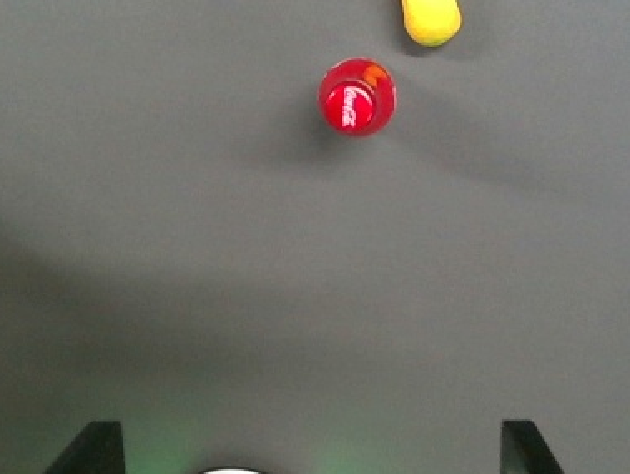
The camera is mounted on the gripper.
> How far off is the red round cap located at (356, 98) from whoever took this picture?
The photo places the red round cap located at (356, 98) at a depth of 34.4 cm.
> Need depth of point (7, 82) from the camera.
The estimated depth of point (7, 82) from the camera is 54.6 cm.
> Guess how far point (205, 187) is from the lens.
From where the picture was taken, point (205, 187) is about 55.5 cm away.
> Taking depth into account, what's the distance between point (7, 82) and the red round cap located at (356, 98)?
In the real scene, point (7, 82) and the red round cap located at (356, 98) are separated by 35.1 cm, point to point.
> Camera-to-point (303, 138) range?
Point (303, 138) has a depth from the camera of 53.4 cm.
> Depth reading at point (155, 429)?
Point (155, 429) is at a depth of 62.6 cm.
> Give me the range from the camera to point (276, 446).
The photo places point (276, 446) at a depth of 61.9 cm.
